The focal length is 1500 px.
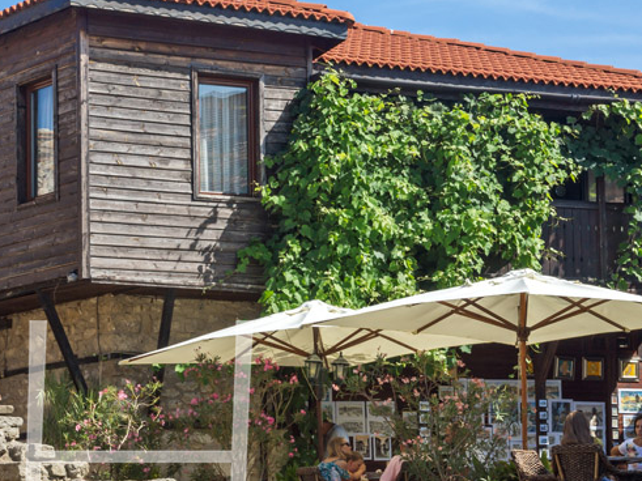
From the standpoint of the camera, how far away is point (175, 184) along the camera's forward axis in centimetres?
1726

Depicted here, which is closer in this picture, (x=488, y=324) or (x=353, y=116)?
(x=488, y=324)

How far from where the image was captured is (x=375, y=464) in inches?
731

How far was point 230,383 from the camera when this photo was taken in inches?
667

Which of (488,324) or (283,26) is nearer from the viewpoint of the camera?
(488,324)

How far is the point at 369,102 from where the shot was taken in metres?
18.0

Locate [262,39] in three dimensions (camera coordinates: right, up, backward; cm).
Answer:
(-70, 238, -1797)

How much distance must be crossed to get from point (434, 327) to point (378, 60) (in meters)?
6.12

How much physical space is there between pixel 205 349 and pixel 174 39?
4.57 meters

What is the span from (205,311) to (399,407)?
2.89m

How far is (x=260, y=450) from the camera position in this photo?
1715 centimetres

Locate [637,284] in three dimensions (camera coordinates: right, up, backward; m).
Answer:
(4.06, -0.57, -19.51)

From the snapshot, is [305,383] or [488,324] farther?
[305,383]

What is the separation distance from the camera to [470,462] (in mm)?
14001

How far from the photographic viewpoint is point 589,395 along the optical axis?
68.4 ft

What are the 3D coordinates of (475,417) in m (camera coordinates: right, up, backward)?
(1.47, -1.69, -14.39)

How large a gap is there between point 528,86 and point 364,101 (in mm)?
2479

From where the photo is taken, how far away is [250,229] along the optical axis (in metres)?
17.7

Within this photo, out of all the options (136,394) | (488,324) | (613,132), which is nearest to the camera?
(488,324)

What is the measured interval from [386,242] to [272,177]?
1.55m

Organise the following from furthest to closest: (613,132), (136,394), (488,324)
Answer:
(613,132) > (136,394) > (488,324)

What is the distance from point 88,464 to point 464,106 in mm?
8059

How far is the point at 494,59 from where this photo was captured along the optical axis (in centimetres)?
2039
